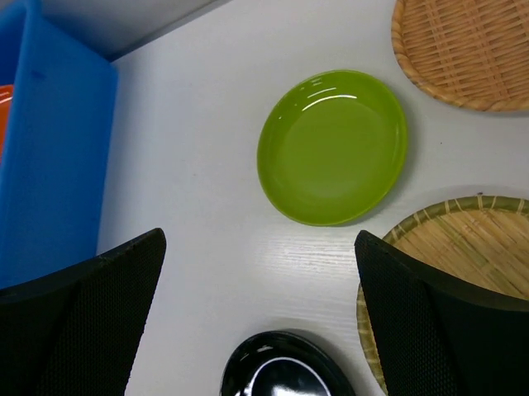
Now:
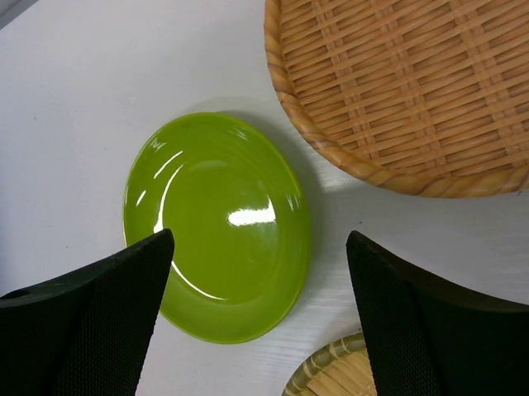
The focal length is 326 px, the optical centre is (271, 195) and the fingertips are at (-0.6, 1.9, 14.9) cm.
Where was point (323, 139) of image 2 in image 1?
[423, 80]
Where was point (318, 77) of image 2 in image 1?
[424, 48]
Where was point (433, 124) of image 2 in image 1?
[500, 73]
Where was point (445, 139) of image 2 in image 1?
[507, 80]
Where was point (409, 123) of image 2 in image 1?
[484, 73]
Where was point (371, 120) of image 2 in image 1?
[458, 71]
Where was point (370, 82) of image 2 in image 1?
[459, 51]
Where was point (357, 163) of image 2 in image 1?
[446, 94]
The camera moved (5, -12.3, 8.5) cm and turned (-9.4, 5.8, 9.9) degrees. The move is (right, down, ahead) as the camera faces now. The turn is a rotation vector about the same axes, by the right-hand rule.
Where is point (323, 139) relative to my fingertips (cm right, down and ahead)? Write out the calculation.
Match in image 1: (423, 80)
Lens distortion: small
With the camera's turn undone = (423, 80) rotated by (9.4, -5.8, -9.9) degrees = (368, -2)
Disparity in y = -2 - 139 = -141 px
Pixels from centre = -2 - 195 = -197 px
Depth = (focal length * move down - pixels from centre * move ahead) / disparity = (326 * (-12.3) - (-197) * 8.5) / (-141) = (-4009.8 - (-1674.5)) / (-141) = -2335.3 / (-141) = 16.6 cm
Right of the camera = (x - centre x) * depth / focal length = (323 - 271) * 16.6 / 326 = 2.6 cm
Down from the camera = (y - centre y) * depth / focal length = (139 - 195) * 16.6 / 326 = -2.9 cm
Offset = (right, down, depth) - fingertips = (2.6, -2.9, 16.6) - (-0.6, 1.9, 14.9) = (3.2, -4.8, 1.7) cm
Between the fingers? no
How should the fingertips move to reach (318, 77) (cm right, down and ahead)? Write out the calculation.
Match in image 1: (424, 48)
Lens distortion: small
With the camera's turn undone = (424, 48) rotated by (9.4, -5.8, -9.9) degrees = (365, -38)
Disparity in y = -38 - 77 = -115 px
Pixels from centre = -38 - 195 = -233 px
Depth = (focal length * move down - pixels from centre * move ahead) / disparity = (326 * (-12.3) - (-233) * 8.5) / (-115) = (-4009.8 - (-1980.5)) / (-115) = -2029.3 / (-115) = 17.6 cm
Right of the camera = (x - centre x) * depth / focal length = (318 - 271) * 17.6 / 326 = 2.5 cm
Down from the camera = (y - centre y) * depth / focal length = (77 - 195) * 17.6 / 326 = -6.4 cm
Offset = (right, down, depth) - fingertips = (2.5, -6.4, 17.6) - (-0.6, 1.9, 14.9) = (3.1, -8.3, 2.7) cm
Between the fingers? no
